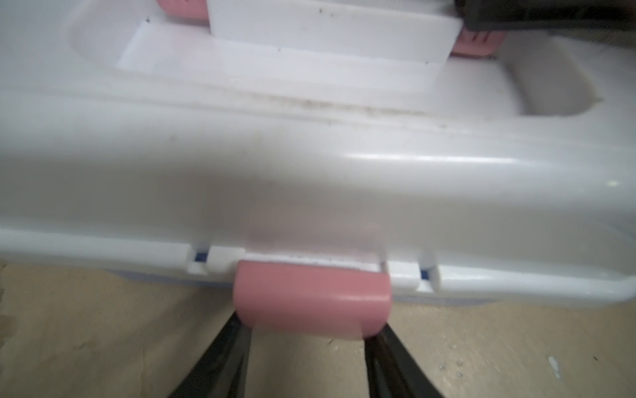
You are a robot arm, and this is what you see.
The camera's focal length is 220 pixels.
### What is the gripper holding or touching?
Its dark fingers are at a pink tab on the edge of a white plastic object.

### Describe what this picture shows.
A close, slightly blurry view of a white plastic lid or case with pink parts, above a tan surface, with dark gripper fingers at the bottom.

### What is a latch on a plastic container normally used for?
It is used to keep the lid closed.

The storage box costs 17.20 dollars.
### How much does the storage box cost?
17.20 dollars

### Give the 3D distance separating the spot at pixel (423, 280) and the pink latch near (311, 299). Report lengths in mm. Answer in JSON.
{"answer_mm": 38}

